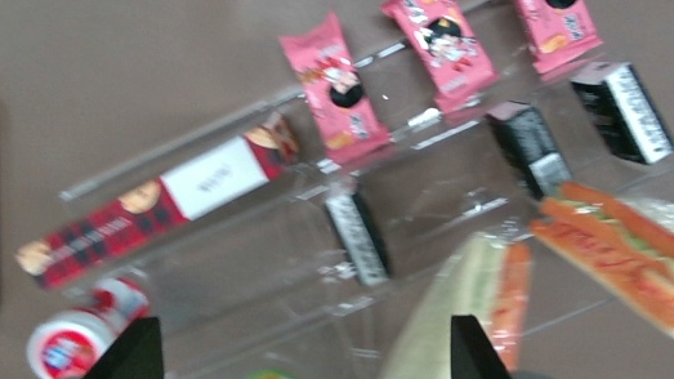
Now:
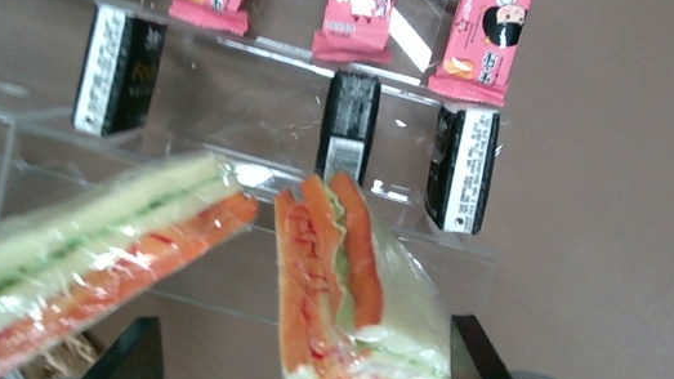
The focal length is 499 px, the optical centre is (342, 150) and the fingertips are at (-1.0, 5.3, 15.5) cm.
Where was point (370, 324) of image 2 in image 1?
out of view
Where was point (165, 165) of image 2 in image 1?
[462, 265]
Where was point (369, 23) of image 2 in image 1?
[471, 66]
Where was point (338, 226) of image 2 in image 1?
[607, 221]
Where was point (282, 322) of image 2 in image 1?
[637, 305]
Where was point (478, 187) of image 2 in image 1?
[655, 119]
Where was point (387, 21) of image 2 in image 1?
[482, 55]
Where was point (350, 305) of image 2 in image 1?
out of view
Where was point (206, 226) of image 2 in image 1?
[513, 282]
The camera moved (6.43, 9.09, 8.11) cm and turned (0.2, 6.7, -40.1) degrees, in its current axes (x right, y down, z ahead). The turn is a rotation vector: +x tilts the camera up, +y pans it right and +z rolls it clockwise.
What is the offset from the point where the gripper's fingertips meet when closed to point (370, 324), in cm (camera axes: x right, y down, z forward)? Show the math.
In image 1: out of view, so can't triangulate
Estimated depth ≈ 18.3 cm
Right of the camera = (x - centre x) × depth / focal length = (370 - 342) × 18.3 / 499 = 1.0 cm
Down from the camera = (y - centre y) × depth / focal length = (324 - 150) × 18.3 / 499 = 6.4 cm
Offset = (right, down, depth) - fingertips = (1.0, 6.4, 18.3) - (-1.0, 5.3, 15.5) = (2.0, 1.1, 2.8) cm
Is that point where the fingertips would close? no
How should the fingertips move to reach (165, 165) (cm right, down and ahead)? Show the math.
In image 1: (462, 265)
Lens distortion: small
Corrected for the turn = (462, 265) rotated by (-0.2, -6.7, 40.1) degrees = (305, 296)
Shift in x = 305 - 165 = 140 px
Pixels from centre = 305 - 342 = -37 px
Depth = (focal length × move right - pixels from centre × move ahead) / shift = (499 × 6.43 - (-37) × 8.11) / 140 = (3208.57 - (-300.07)) / 140 = 3508.64 / 140 = 25.1 cm
Right of the camera = (x - centre x) × depth / focal length = (165 - 342) × 25.1 / 499 = -8.9 cm
Down from the camera = (y - centre y) × depth / focal length = (165 - 150) × 25.1 / 499 = 0.8 cm
Offset = (right, down, depth) - fingertips = (-8.9, 0.8, 25.1) - (-1.0, 5.3, 15.5) = (-7.9, -4.5, 9.6) cm
Is that point where the fingertips would close? no
